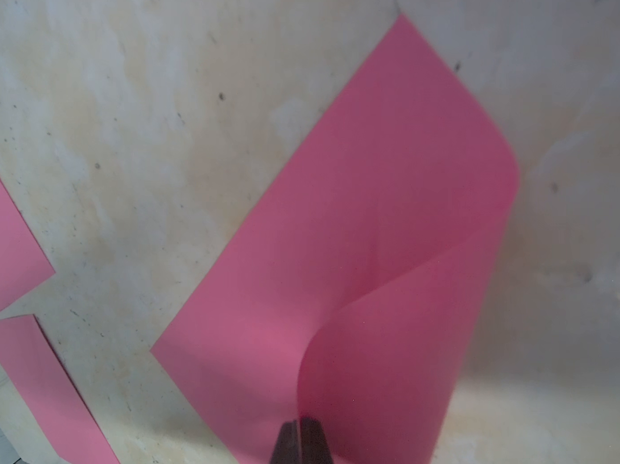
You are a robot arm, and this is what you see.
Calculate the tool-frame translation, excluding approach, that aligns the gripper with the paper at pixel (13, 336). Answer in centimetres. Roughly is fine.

The gripper should go 29 centimetres left and 11 centimetres down.

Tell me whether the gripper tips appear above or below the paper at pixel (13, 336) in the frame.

The gripper tips appear below the paper at pixel (13, 336) in the frame.

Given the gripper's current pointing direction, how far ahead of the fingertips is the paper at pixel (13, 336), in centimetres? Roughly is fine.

16 centimetres in the pointing direction.

